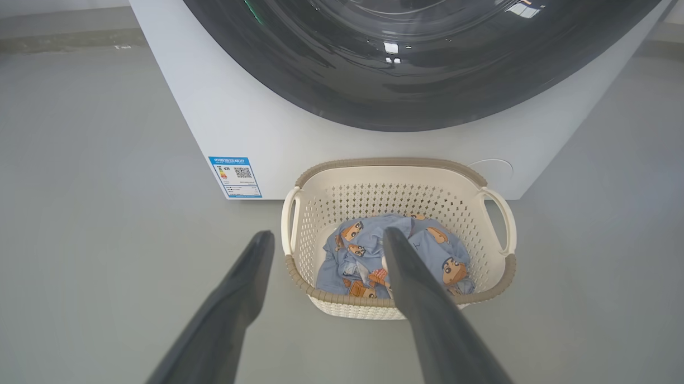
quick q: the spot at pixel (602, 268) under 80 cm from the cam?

yep

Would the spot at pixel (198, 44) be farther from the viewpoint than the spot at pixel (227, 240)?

nope

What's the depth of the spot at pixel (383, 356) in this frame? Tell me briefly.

Close to 38.1 cm.

